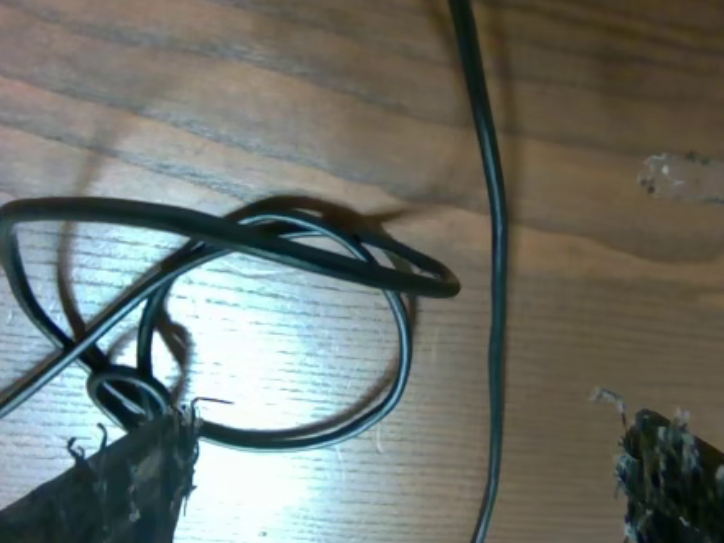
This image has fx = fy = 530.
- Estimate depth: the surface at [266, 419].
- approximately 0.203 meters
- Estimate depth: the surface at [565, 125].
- approximately 0.171 meters
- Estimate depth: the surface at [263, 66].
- approximately 0.160 meters
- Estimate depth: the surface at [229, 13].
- approximately 0.154 meters
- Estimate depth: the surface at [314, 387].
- approximately 0.200 meters
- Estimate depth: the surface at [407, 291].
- approximately 0.180 meters
